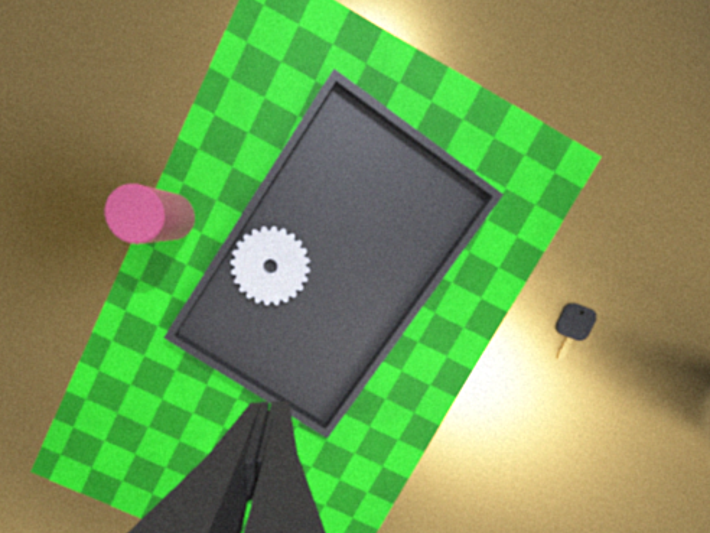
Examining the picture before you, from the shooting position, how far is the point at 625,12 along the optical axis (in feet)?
0.997

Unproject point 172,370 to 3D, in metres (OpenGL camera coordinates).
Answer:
(-0.143, -0.081, -0.286)

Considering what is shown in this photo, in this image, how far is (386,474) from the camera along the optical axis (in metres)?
0.317

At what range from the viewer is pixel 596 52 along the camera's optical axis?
0.304 metres

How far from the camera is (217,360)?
0.281 meters

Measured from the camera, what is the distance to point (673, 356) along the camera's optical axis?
337 mm

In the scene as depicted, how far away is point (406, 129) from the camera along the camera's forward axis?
0.279m

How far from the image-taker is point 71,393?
27.8 centimetres

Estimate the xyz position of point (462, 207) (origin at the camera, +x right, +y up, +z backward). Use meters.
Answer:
(0.076, 0.042, -0.300)

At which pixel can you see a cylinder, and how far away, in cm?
[147,214], 21.4 cm

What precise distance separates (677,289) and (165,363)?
401mm

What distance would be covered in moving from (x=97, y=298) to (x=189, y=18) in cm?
20.7

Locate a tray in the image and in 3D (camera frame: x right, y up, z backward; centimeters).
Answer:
(360,254), at (0.2, 0.7, -29.3)

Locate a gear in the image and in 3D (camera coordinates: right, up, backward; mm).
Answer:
[260, 276], at (-70, -8, -278)

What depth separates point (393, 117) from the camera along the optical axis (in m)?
0.277

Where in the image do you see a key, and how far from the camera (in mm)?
(573,325), 320 mm
